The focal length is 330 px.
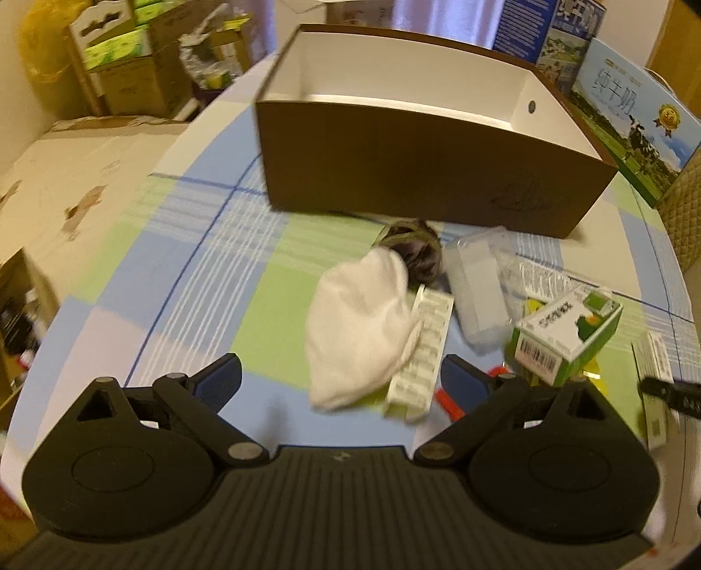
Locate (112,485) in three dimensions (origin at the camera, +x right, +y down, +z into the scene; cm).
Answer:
(-4.3, 3.9, 4.0)

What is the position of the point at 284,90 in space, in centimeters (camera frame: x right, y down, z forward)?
(-6.3, -20.3, 30.9)

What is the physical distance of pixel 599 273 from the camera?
0.974ft

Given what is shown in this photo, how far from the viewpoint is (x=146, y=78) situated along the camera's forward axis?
771 millimetres

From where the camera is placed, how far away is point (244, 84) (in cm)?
45.0

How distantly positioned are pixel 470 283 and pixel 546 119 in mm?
281

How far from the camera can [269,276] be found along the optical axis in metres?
0.272

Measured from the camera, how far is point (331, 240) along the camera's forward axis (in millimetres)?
296

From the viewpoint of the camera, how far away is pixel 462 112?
1.425ft

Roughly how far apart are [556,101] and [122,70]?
1.167m

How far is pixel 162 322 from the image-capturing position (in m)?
0.239

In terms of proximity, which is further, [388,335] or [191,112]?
[191,112]

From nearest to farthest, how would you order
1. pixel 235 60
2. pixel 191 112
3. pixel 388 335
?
pixel 388 335 < pixel 235 60 < pixel 191 112

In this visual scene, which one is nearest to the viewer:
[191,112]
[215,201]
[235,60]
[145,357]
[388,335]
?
[388,335]

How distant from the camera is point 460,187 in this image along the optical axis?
0.270m

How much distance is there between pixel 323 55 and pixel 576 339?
0.441 metres

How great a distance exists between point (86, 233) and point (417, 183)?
76.8 cm

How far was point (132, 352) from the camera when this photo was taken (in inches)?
8.72

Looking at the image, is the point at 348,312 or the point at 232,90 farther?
the point at 232,90

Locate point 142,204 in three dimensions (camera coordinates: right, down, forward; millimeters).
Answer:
(-221, -81, 308)

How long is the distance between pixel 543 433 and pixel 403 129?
0.726ft

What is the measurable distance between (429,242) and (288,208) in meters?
0.142

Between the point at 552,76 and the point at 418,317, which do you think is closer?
the point at 418,317
